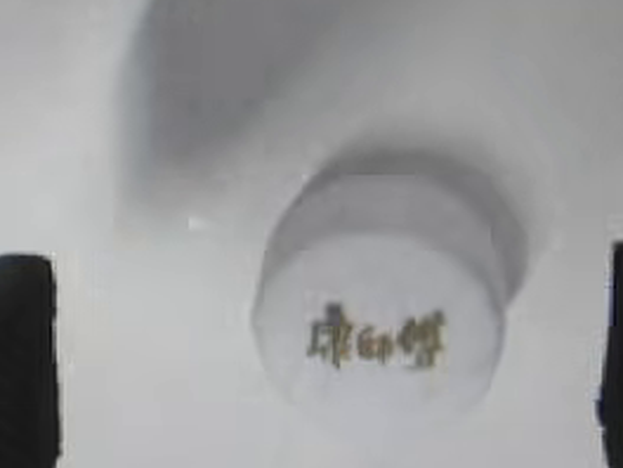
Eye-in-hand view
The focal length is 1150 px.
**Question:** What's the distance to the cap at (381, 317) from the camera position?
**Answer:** 13.1 cm

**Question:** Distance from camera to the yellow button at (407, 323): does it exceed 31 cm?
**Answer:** Not in the image

